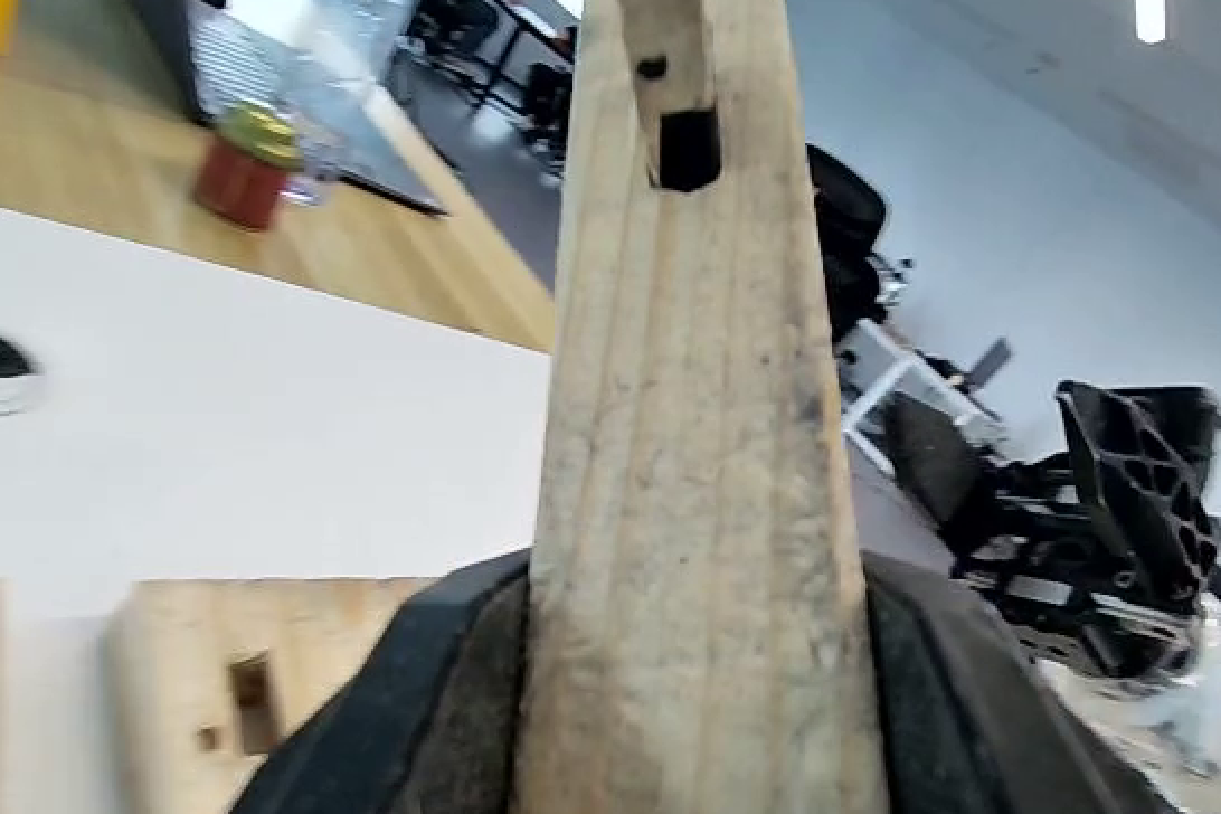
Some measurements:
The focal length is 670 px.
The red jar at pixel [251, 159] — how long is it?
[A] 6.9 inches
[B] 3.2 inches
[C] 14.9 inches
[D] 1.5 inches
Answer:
B
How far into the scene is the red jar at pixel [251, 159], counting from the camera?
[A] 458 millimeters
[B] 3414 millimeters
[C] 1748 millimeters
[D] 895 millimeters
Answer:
A
